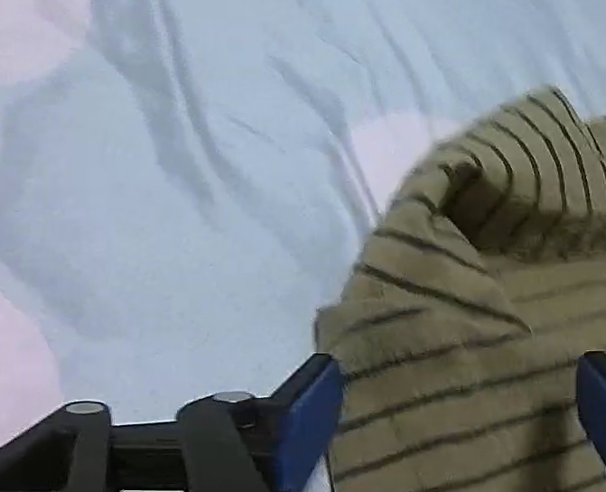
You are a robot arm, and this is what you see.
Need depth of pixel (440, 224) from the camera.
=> 19.0 centimetres.
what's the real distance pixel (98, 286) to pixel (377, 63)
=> 14.1 centimetres.
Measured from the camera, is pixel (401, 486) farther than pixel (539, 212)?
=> No.
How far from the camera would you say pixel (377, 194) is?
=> 22.5 centimetres.
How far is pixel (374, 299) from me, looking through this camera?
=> 18.1 centimetres.
